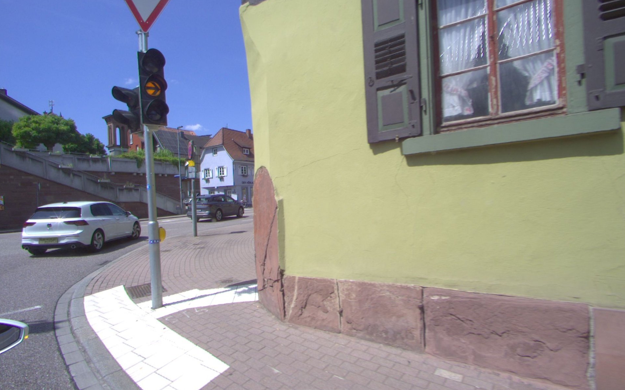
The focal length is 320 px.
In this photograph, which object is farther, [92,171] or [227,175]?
[227,175]

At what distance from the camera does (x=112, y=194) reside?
26030mm

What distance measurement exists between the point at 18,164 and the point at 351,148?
2690cm

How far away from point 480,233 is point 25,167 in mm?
28042

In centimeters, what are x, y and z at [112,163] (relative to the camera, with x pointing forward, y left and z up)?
(2855, 1768, 267)

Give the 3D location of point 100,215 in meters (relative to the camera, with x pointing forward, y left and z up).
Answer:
(9.77, 6.43, -0.60)

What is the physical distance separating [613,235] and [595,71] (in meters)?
1.03

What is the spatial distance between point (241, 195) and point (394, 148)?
39693mm

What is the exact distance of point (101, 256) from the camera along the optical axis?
339 inches

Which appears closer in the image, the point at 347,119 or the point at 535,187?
the point at 535,187

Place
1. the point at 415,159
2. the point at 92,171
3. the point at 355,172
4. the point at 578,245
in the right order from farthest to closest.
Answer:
1. the point at 92,171
2. the point at 355,172
3. the point at 415,159
4. the point at 578,245

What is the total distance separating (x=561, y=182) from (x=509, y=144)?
0.42m

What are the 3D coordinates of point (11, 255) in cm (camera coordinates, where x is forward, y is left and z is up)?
(887, 832, -160)

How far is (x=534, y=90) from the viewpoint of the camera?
8.15 feet

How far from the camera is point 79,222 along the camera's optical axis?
882 cm

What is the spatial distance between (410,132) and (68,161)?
102 ft

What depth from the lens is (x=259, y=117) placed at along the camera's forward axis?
3873 mm

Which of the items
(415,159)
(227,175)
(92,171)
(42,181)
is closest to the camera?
(415,159)

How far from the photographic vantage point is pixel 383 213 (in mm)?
2922

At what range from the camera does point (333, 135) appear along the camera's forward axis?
3.17m

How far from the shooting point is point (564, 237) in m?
2.24

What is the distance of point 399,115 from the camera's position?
2760 millimetres

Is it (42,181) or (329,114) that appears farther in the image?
(42,181)
